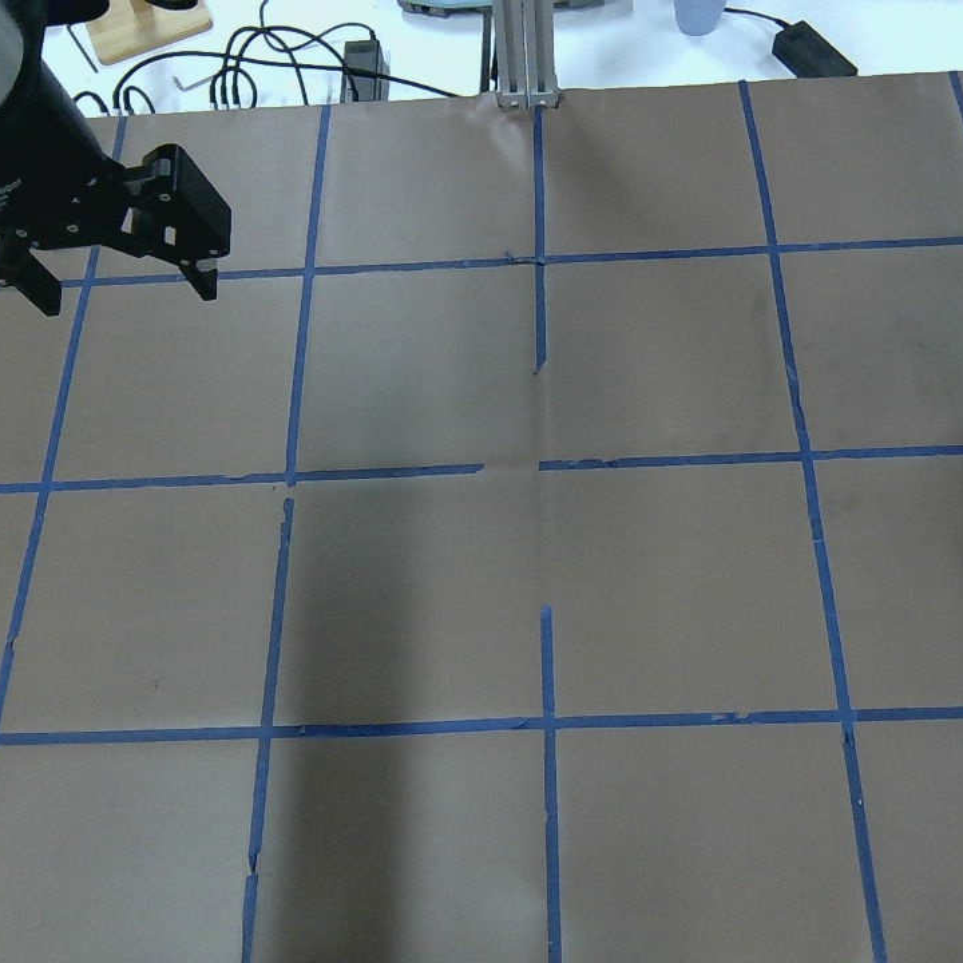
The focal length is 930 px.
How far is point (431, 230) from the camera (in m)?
1.002
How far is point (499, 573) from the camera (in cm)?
84.2
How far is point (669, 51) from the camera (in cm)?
120.4
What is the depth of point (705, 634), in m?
0.806
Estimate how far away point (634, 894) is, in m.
0.724
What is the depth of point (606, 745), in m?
0.775
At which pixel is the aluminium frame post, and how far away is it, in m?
(524, 30), 0.971 m
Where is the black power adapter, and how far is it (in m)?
(804, 52), 1.155 m
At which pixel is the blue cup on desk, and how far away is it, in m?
(697, 18), 1.185 m
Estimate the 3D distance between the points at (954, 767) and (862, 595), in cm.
15.4
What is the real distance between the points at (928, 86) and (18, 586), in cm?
108.3
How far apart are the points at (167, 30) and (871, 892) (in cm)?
130.3
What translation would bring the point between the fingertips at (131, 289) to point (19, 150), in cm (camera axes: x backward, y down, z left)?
15.2, -2.7, -1.7
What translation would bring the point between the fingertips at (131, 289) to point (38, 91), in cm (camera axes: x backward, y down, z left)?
15.2, -5.1, -2.5
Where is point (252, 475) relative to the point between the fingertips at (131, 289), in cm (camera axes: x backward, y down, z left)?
-35.8, 10.5, 3.4
